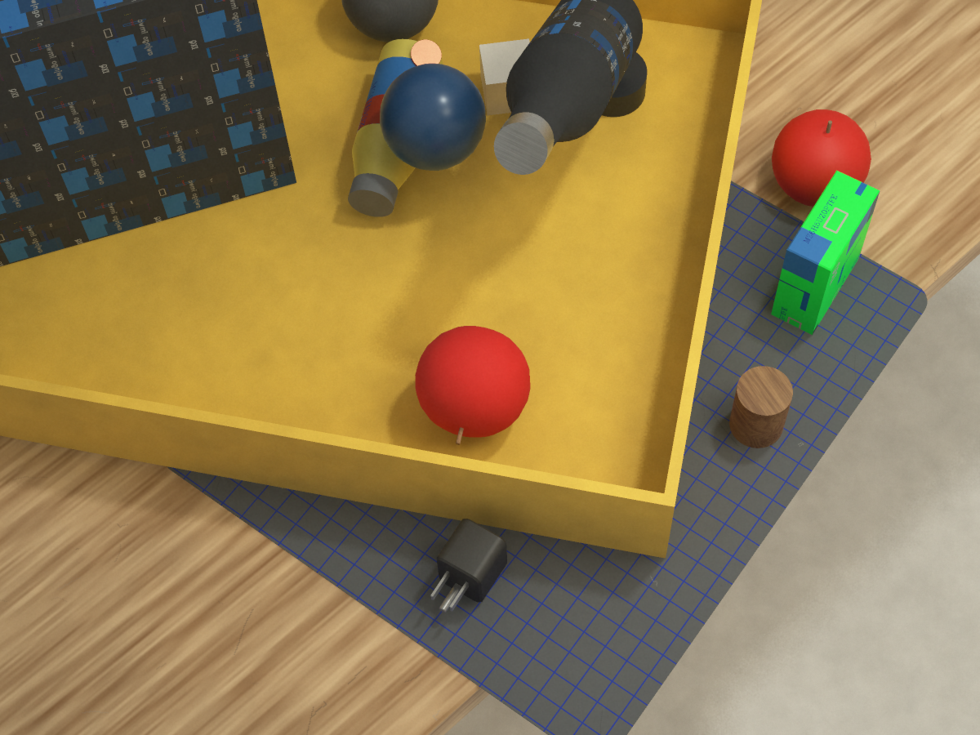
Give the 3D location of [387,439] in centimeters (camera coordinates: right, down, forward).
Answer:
(-6.2, 4.4, 104.1)

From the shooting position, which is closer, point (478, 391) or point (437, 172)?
point (478, 391)

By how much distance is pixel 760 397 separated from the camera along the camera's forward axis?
1.002 meters

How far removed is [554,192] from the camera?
112.4 cm

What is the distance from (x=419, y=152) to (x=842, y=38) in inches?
12.93

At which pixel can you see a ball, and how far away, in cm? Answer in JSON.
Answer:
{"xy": [432, 117], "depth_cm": 104.2}

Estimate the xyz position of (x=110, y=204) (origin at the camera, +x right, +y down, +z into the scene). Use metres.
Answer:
(-0.241, -0.104, 1.087)

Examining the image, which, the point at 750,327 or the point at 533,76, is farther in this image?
the point at 750,327

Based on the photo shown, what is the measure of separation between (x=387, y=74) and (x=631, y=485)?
1.046ft

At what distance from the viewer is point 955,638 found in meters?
1.600

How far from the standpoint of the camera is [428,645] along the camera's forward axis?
0.981 m

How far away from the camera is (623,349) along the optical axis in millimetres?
1066

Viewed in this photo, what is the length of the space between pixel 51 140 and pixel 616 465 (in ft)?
1.275

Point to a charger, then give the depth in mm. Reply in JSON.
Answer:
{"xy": [469, 563], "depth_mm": 963}

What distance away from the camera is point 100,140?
40.60 inches

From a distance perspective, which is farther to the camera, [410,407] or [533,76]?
[410,407]

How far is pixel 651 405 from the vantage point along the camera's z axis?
1048mm

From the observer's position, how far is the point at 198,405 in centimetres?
105.5

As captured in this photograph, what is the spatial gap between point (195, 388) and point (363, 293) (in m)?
0.122
